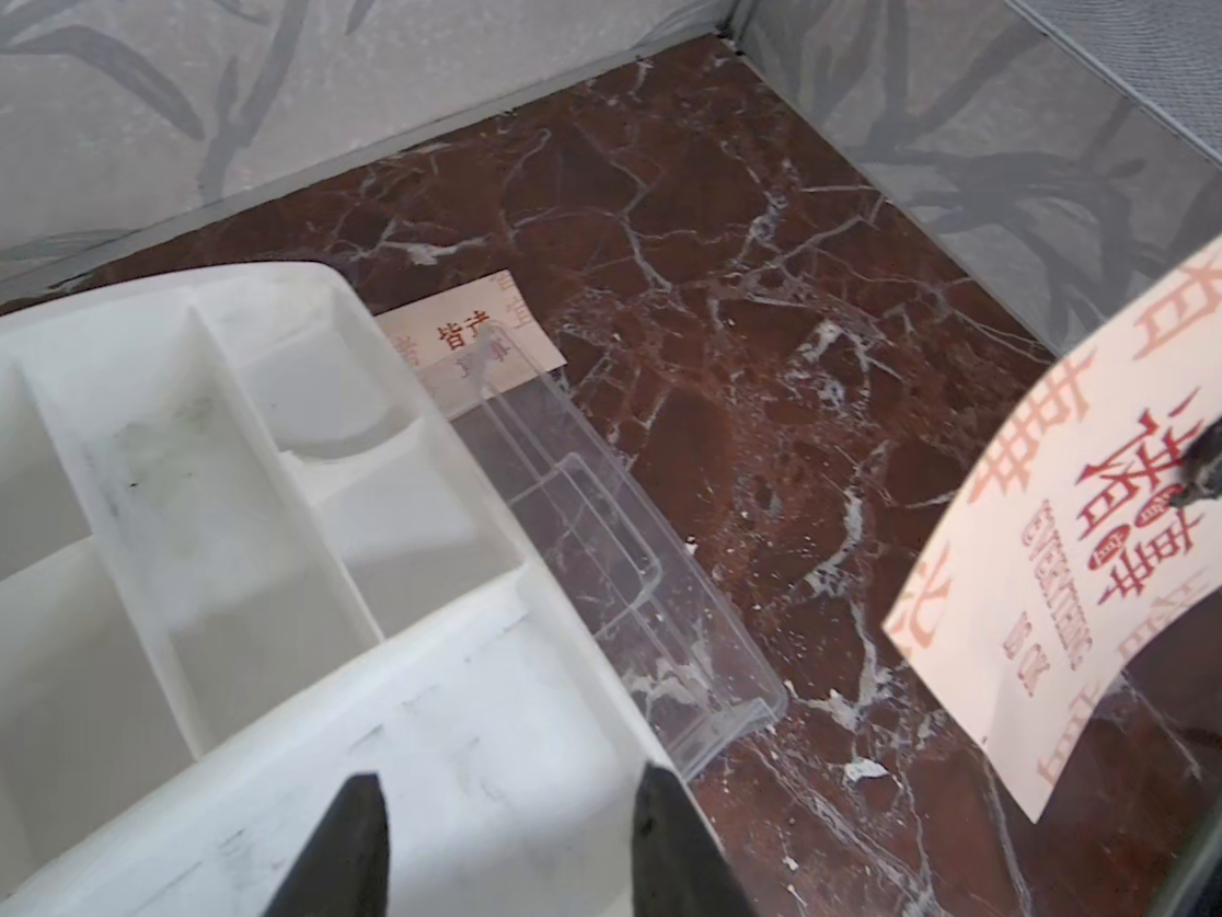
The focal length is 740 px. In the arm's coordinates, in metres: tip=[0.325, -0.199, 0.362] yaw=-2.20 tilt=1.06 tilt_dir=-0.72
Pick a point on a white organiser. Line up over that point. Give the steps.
White organiser: at (168, 577)
Where the gripper would land: (432, 861)
Gap right in the picture: about -0.091 m
Gap up in the picture: about 0.075 m
Picture right, in the arm's axes = (cos(yaw), sin(yaw)) = (cos(-2.20), sin(-2.20)) = (-0.589, -0.808)
Picture up, in the arm's axes = (-sin(yaw), cos(yaw)) = (0.808, -0.589)
Move = gap right * picture right + gap up * picture up = -0.091 * (-0.589, -0.808) + 0.075 * (0.808, -0.589) = (0.114, 0.029) m
Goal = tip + move = (0.325, -0.199) + (0.114, 0.029) = (0.439, -0.170) m
Distance to move = sqrt(0.114^2 + 0.029^2) = 0.118 m
Lined up before moving (within 0.02 m)? 0.118 >= 0.02, so no
